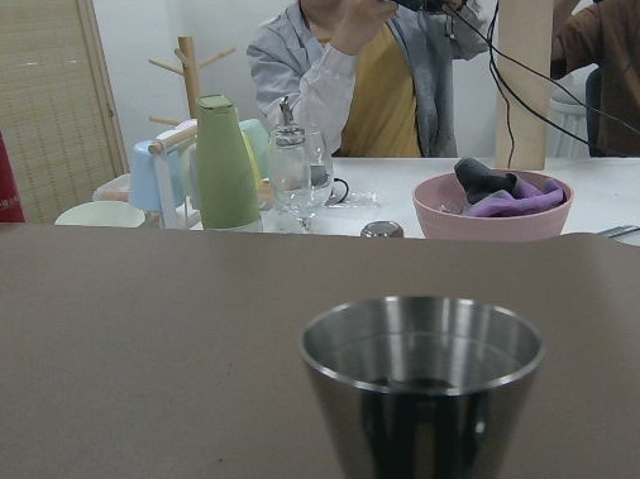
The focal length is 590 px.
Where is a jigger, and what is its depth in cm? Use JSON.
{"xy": [396, 430], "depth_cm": 16.4}
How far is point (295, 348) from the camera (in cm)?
42.1
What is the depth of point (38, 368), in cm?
41.8
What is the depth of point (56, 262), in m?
0.59
